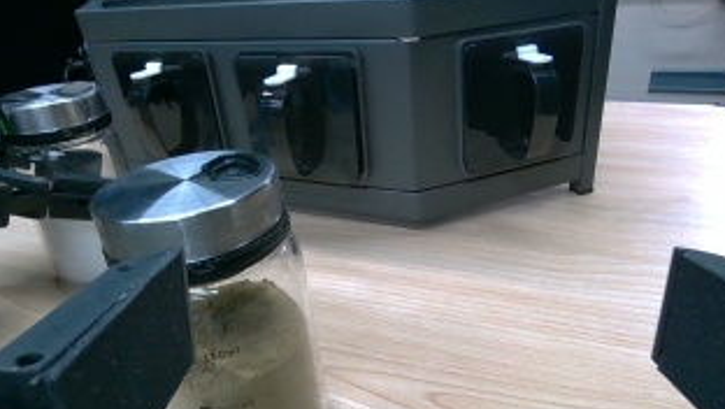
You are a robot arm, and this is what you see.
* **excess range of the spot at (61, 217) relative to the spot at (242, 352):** 122 millimeters
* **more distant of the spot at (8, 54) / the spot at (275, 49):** the spot at (8, 54)
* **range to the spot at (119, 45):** 324 millimeters
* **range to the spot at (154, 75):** 302 millimeters
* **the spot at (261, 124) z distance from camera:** 269 millimeters
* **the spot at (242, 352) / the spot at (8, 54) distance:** 1507 millimeters
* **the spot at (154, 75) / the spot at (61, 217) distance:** 98 millimeters
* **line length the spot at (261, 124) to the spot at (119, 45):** 127 millimeters
